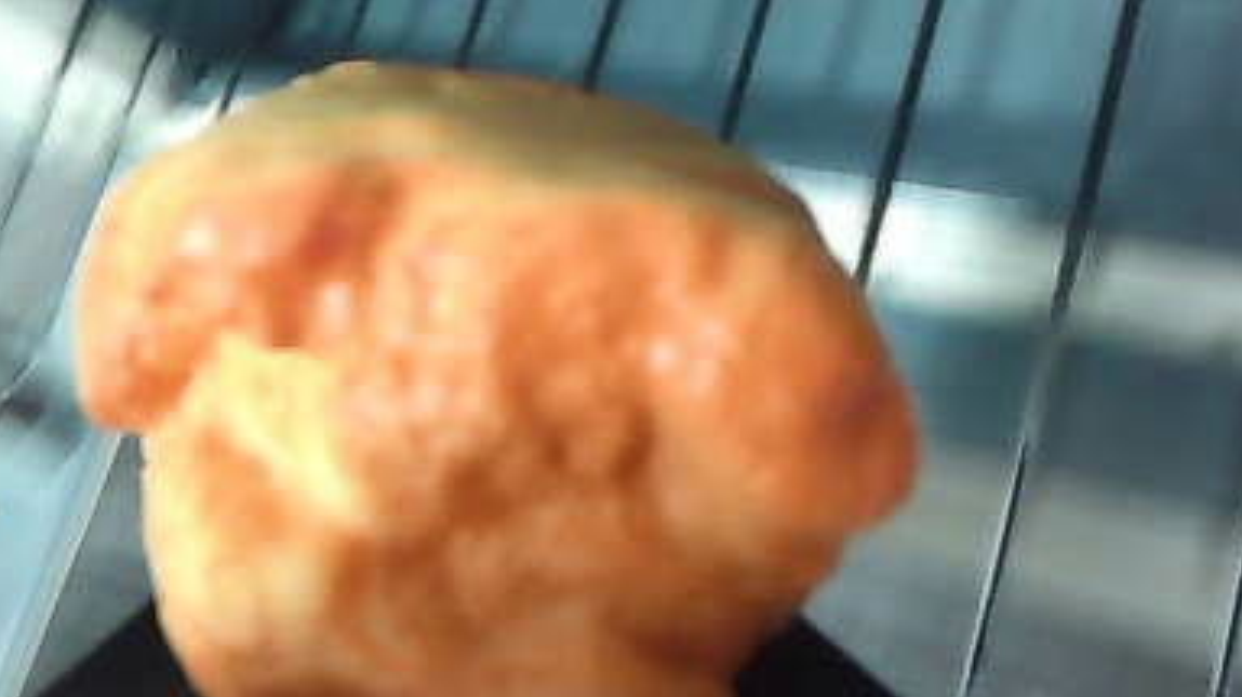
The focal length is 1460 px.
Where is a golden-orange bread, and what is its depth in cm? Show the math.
Location: (510, 390)
Edges: (86, 260), (778, 621)
Size in pixels = sqrt((778 - 86)^2 + (621 - 260)^2) = 781 px
Real size: about 4.6 cm
Distance from the camera = focal length * real size / size in pixels = 1460 * 4.6 / 781 = 8.6 cm
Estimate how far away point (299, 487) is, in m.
0.080
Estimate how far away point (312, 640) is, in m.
0.079
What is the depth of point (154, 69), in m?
0.291
